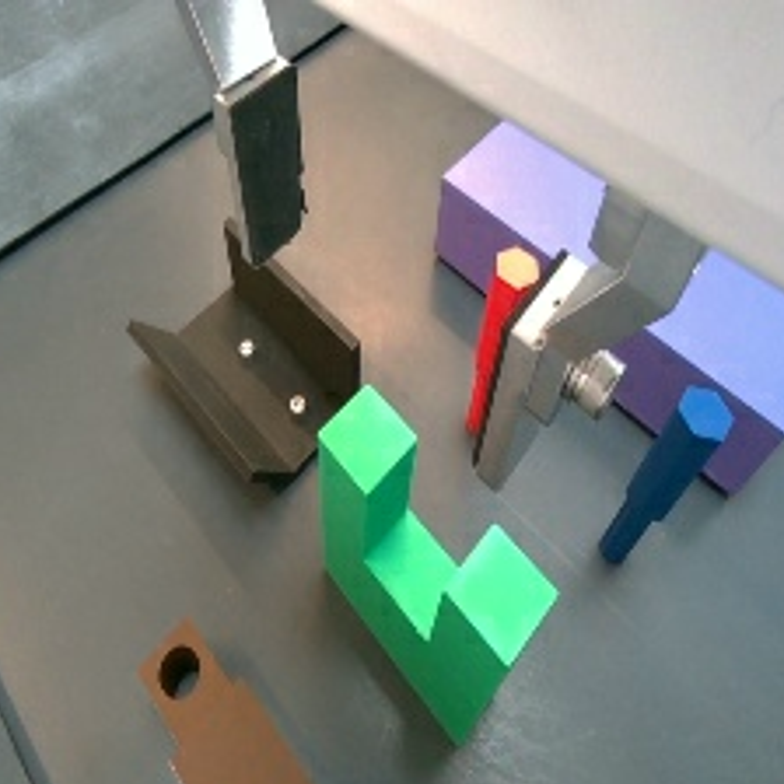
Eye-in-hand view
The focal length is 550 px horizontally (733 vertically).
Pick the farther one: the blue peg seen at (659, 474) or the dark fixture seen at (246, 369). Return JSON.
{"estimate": "dark fixture"}
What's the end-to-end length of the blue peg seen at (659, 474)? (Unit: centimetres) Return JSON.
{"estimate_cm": 9.7}
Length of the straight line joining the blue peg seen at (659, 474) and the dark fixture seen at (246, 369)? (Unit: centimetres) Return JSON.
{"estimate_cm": 24.4}
